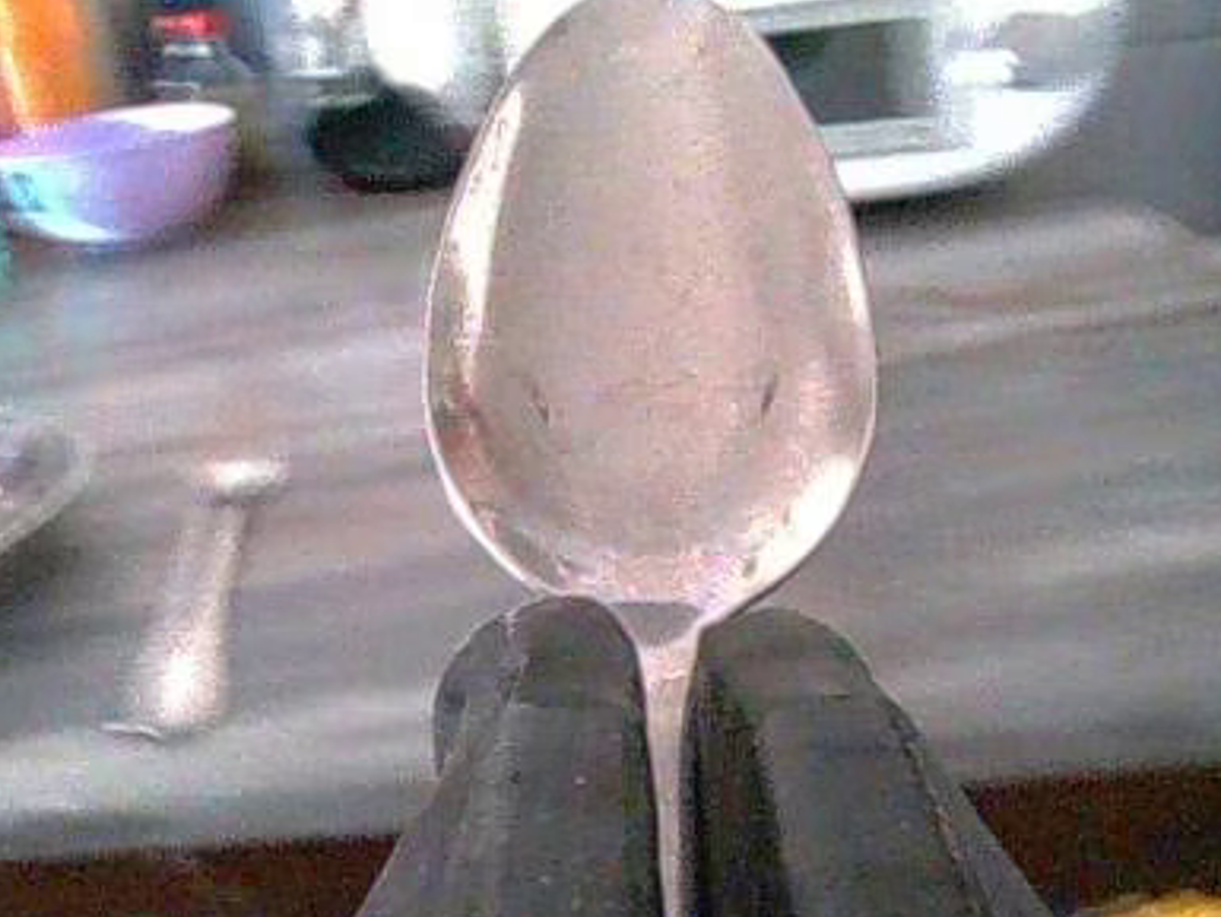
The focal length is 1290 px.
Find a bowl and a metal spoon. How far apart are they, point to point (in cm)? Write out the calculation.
Bowl: pixel (115, 176), depth ≈ 69.0 cm
Metal spoon: pixel (179, 686), depth ≈ 31.6 cm
Offset across the image ≈ 28.0 cm
Depth offset = 69.0 - 31.6 = 37.4 cm
Total distance = √(offset across the image² + depth offset²) = √(28.0² + 37.4²) = 46.7 cm
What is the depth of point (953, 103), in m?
0.573
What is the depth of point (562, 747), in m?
0.073
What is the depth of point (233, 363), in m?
0.534
